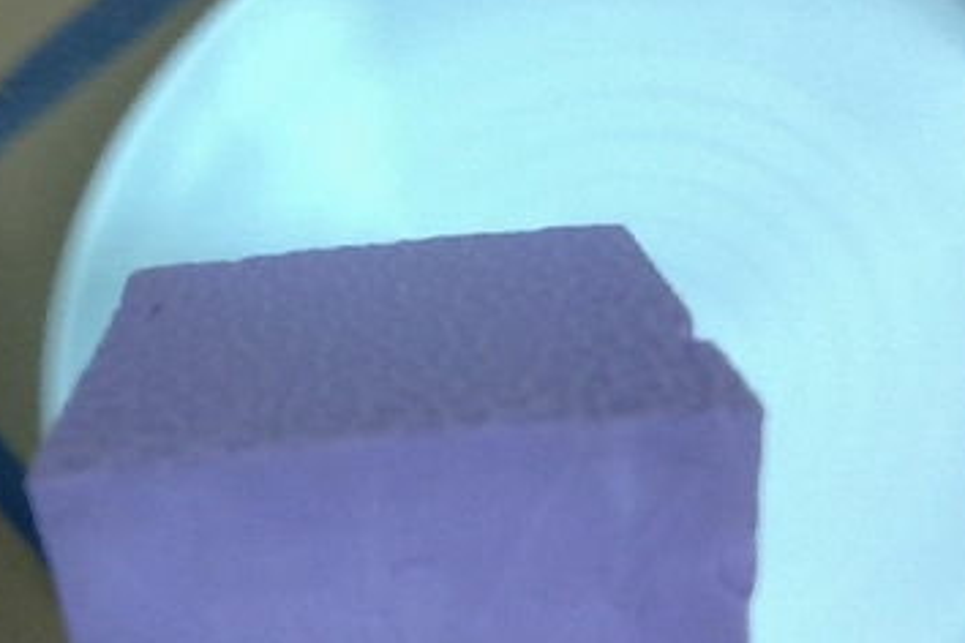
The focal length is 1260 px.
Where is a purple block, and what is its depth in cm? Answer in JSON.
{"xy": [404, 540], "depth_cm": 10.6}
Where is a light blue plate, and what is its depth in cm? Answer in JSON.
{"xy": [854, 265], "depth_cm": 20.8}
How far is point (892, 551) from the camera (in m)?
0.220
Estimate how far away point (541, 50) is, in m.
0.203
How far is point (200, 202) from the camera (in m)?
0.210
